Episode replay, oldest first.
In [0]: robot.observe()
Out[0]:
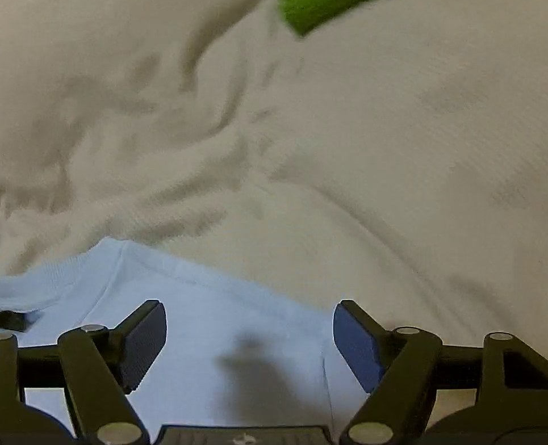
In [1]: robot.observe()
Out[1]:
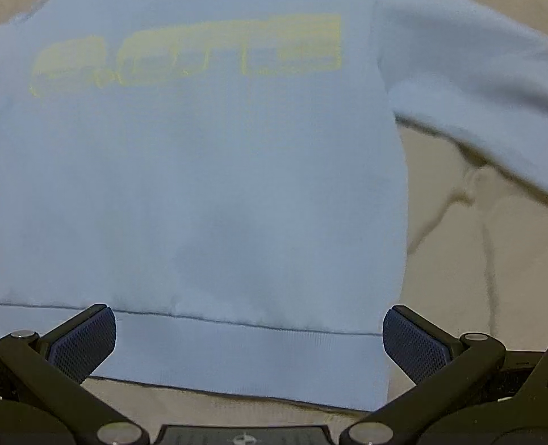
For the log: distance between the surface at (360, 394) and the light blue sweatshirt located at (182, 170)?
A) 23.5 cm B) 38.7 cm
A) 23.5 cm
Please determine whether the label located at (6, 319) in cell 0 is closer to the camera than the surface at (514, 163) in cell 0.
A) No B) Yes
A) No
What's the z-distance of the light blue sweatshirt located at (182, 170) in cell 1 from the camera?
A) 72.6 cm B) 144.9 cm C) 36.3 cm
C) 36.3 cm
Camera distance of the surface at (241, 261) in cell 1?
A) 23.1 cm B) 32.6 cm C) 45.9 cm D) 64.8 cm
B) 32.6 cm
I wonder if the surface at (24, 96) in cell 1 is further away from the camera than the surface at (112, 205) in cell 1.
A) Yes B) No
A) Yes
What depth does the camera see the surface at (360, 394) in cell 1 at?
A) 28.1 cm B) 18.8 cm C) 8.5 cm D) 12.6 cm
A) 28.1 cm
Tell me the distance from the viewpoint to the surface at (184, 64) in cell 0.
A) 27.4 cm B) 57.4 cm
A) 27.4 cm
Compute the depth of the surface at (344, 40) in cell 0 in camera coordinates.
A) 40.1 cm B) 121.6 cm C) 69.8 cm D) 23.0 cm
D) 23.0 cm
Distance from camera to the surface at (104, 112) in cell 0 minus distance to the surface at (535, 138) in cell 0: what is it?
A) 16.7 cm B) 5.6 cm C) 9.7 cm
C) 9.7 cm
